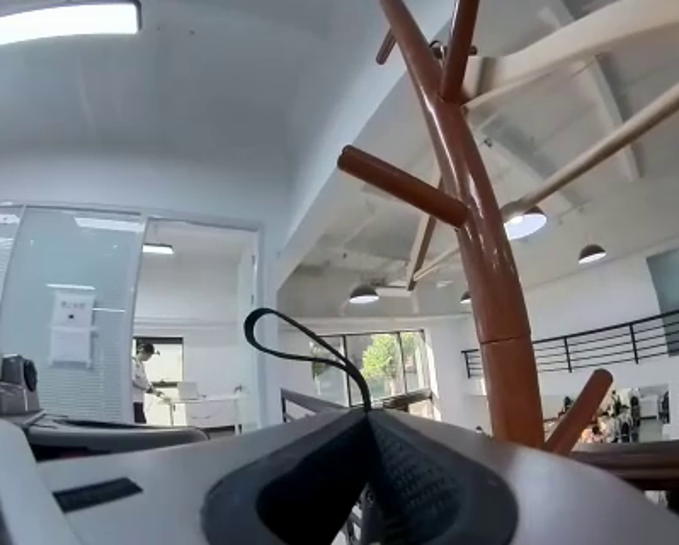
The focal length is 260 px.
Question: Estimate depth: pixel (385,239). Give it in metres.
Answer: 4.99 meters

Question: distance from camera to pixel (227,174) in metres?
Answer: 2.24 meters

Question: I'd like the distance from the camera to pixel (211,298). Give it in metres.
Answer: 4.45 meters

Question: From this vantage point, how far off is pixel (363,140) in metres?
Answer: 1.12 meters

Question: Estimate the true distance between pixel (279,419) and pixel (385,239). Give it in metres.
Answer: 3.92 meters

Question: Check: pixel (179,222) nearer than 4 meters to camera? True or false?
Answer: true

